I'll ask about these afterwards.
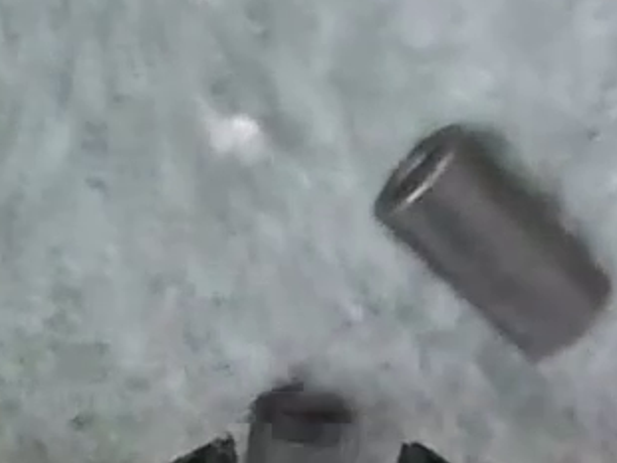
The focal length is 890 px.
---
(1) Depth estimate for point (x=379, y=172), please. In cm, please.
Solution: 14.0cm.
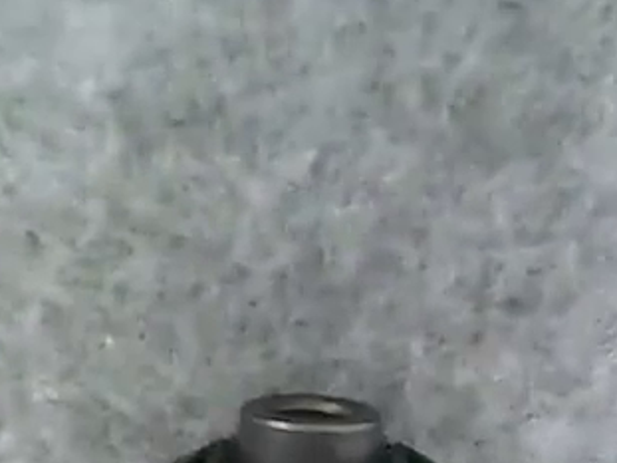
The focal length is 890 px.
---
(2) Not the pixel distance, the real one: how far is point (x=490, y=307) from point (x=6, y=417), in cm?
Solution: 6.5cm.
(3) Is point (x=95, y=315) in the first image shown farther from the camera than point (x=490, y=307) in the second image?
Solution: Yes.
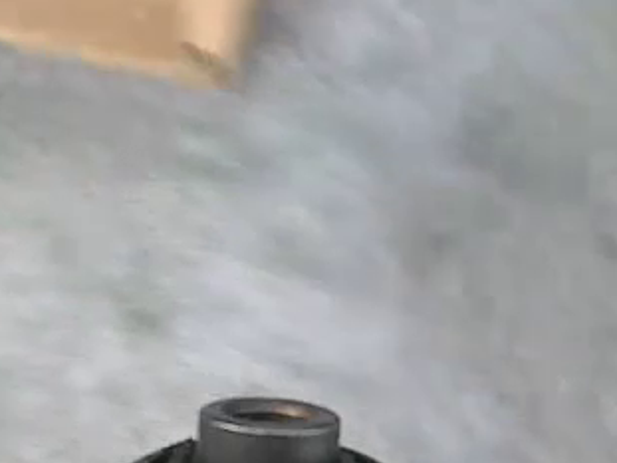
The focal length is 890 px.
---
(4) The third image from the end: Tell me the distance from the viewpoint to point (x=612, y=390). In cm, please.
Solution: 14.7cm.
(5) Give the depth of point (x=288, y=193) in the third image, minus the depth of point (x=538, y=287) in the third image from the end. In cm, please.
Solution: 5.1cm.
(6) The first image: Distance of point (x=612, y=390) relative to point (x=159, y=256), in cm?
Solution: 7.9cm.
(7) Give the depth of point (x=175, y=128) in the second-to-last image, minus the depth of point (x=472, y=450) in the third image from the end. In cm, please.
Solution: -4.0cm.
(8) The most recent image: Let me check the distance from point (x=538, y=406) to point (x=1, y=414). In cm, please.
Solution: 11.7cm.
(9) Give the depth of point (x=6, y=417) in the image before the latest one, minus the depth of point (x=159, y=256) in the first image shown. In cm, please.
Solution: -3.7cm.
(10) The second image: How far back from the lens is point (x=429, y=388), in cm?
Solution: 12.1cm.
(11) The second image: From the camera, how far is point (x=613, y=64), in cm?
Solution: 12.3cm.
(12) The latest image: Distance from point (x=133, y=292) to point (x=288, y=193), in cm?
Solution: 4.0cm.
